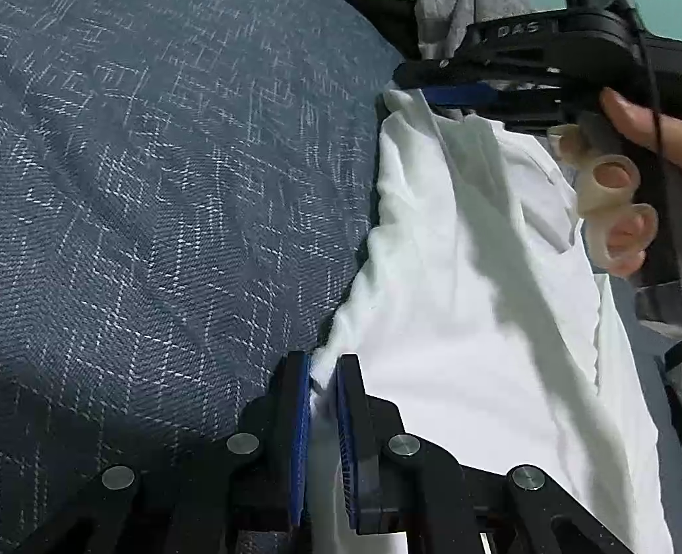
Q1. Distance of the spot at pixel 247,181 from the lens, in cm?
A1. Roughly 13.7 cm.

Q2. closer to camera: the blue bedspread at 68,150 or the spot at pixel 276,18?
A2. The blue bedspread at 68,150.

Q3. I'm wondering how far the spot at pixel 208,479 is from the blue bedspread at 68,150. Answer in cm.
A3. Roughly 9.5 cm.

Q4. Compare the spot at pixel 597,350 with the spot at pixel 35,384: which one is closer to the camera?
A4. The spot at pixel 35,384.

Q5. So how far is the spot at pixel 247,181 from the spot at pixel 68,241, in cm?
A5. Roughly 6.9 cm.

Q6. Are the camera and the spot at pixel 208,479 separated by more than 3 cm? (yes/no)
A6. Yes.

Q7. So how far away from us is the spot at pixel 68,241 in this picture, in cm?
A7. Roughly 8.3 cm.

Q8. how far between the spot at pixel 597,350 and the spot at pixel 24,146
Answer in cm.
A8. Roughly 41.8 cm.

